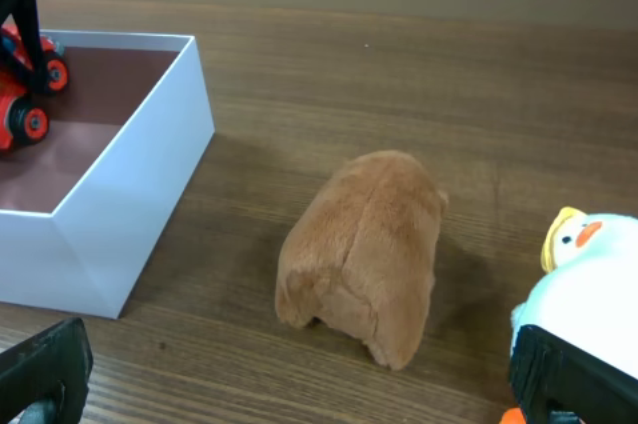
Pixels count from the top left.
Operator: To drag the brown plush away from the white penguin-like toy, should I pull it leftward in the picture?
a: no
b: yes
Robot: b: yes
Operator: Suppose a robot must pull the white penguin-like toy, not push it, so it lines up with the image centre. Which side of the white penguin-like toy should the gripper hold, left or right?
a: right
b: left
Robot: b: left
